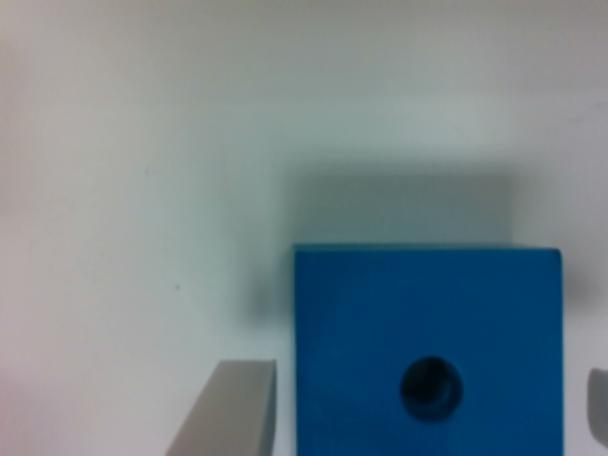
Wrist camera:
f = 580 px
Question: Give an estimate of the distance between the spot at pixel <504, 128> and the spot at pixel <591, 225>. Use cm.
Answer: 3.4 cm.

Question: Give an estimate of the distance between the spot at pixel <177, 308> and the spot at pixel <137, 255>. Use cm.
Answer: 1.7 cm.

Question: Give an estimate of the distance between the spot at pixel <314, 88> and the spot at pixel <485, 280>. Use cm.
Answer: 6.5 cm.

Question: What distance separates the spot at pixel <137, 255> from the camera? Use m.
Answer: 0.146 m.

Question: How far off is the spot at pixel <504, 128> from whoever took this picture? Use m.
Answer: 0.152 m.

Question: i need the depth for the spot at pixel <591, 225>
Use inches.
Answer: 6.0 in.

